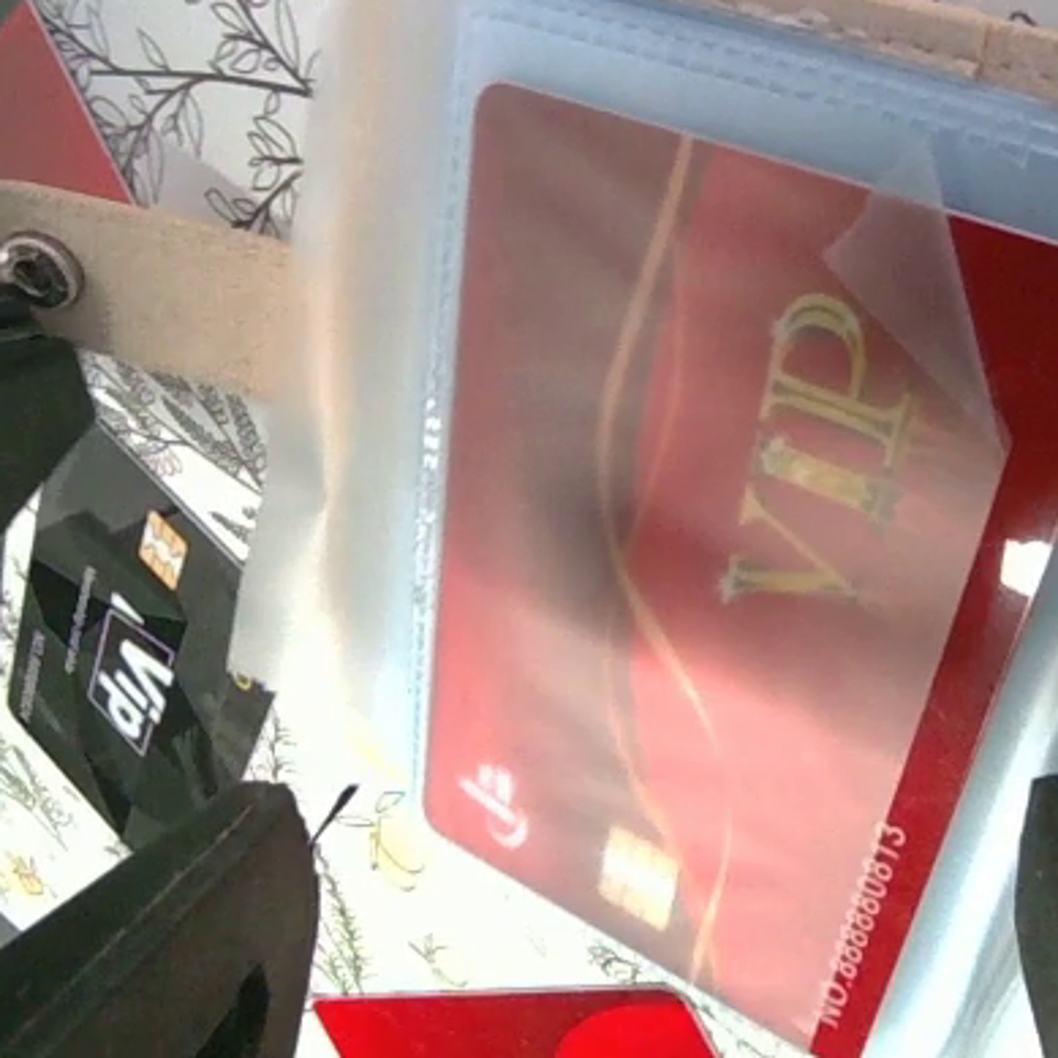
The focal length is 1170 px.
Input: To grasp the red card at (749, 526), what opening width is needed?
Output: 55 mm.
